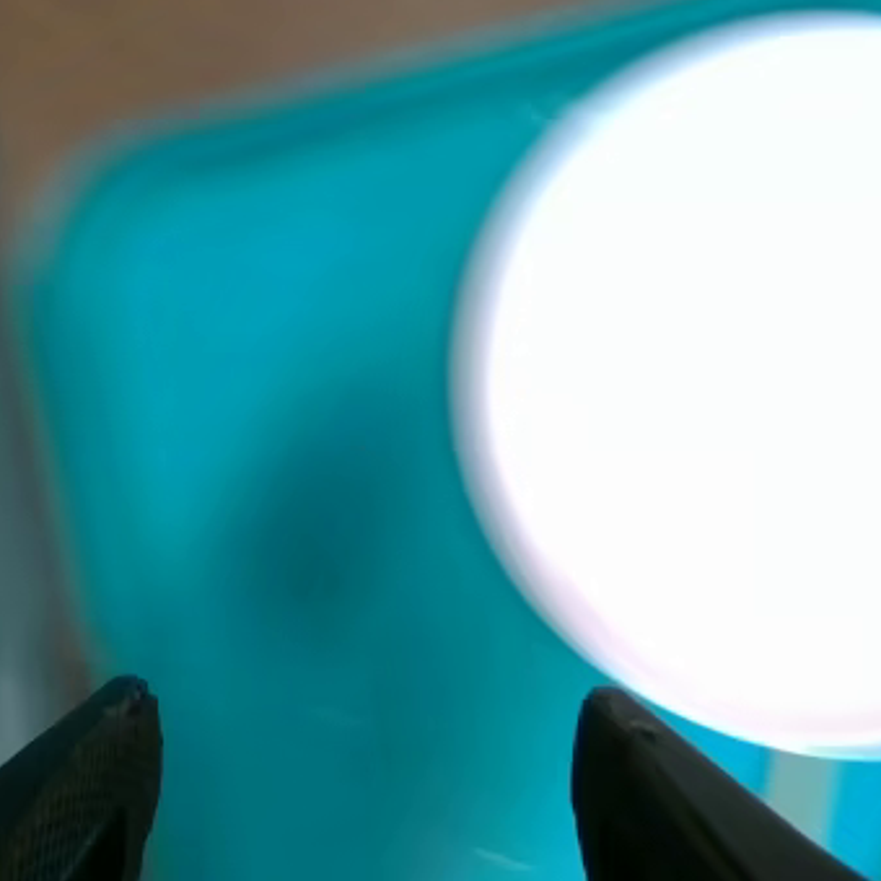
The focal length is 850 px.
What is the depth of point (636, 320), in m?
0.23
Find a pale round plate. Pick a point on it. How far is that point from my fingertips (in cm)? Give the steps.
Where the fingertips would meet: pixel (359, 720), depth ≈ 9.5 cm
Pale round plate: pixel (833, 382), depth ≈ 22.7 cm
Forward = object depth - fingertip depth = 22.7 - 9.5 = 13.2 cm
Right of the fingertips ≈ 12.7 cm
Down from the fingertips ≈ -4.5 cm
Total distance = √(forward² + right² + down²) = √(13.2² + 12.7² + (-4.5)²) = 18.9 cm
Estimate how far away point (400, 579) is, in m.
0.24
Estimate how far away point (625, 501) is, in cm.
23.0
